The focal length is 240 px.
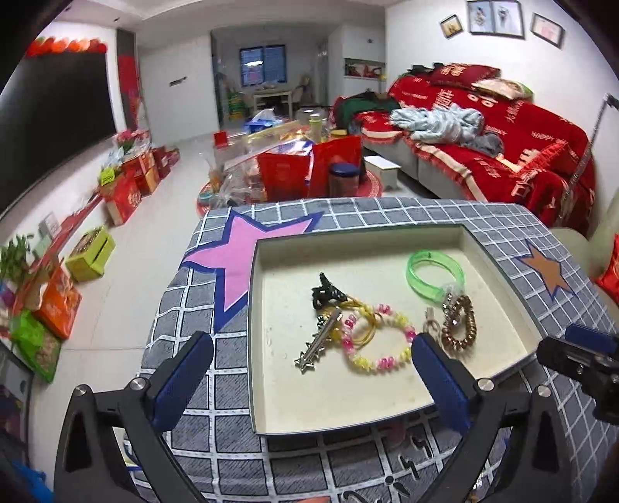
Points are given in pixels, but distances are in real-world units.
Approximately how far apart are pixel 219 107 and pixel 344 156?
463.8 cm

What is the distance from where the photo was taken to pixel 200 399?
0.549 ft

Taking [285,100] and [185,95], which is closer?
[185,95]

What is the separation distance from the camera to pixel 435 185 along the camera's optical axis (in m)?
1.283

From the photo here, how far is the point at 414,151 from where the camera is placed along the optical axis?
1352 millimetres

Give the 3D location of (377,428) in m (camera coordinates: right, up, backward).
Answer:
(0.051, -0.127, -0.150)

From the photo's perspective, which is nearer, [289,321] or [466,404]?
[466,404]

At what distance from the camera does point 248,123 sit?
91.2 cm

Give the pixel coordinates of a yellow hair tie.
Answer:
[361, 314]

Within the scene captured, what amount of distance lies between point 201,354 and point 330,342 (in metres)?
0.135

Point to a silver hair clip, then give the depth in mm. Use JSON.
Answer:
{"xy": [318, 343], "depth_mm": 200}

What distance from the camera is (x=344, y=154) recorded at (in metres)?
0.725

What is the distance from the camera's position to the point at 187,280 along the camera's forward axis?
27.6 centimetres

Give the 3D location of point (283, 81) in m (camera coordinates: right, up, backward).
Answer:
(-0.676, 4.349, -4.395)

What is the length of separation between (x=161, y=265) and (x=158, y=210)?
0.786 metres

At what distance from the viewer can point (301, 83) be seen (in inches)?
178.33

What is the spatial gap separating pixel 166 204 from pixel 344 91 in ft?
12.603

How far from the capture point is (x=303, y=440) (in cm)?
14.5

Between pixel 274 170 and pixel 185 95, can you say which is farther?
pixel 185 95
